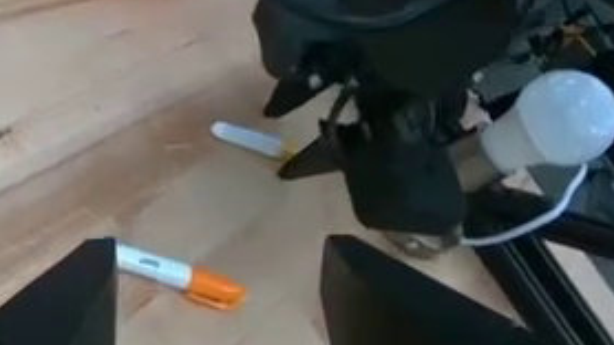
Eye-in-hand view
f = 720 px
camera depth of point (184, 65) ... 43.3 centimeters
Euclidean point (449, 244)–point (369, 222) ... 18.1 centimeters
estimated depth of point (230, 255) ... 38.7 centimeters
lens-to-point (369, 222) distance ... 38.3 centimeters
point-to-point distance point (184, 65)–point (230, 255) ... 12.4 centimeters
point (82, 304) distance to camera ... 7.7 centimeters
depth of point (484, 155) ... 49.9 centimeters
